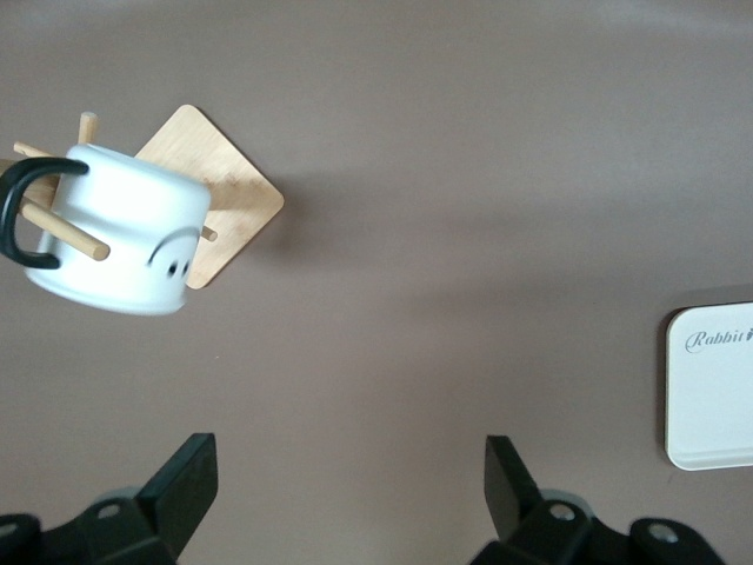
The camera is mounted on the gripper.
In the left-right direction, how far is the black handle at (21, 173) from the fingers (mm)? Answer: 182mm left
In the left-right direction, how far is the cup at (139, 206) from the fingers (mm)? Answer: 136mm left
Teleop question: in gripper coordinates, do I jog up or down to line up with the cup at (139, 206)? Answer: up
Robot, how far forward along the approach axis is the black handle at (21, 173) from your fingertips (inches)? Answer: around 3.5in
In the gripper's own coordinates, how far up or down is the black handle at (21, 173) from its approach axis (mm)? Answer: 116mm up
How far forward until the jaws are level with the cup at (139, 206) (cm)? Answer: around 11.9cm
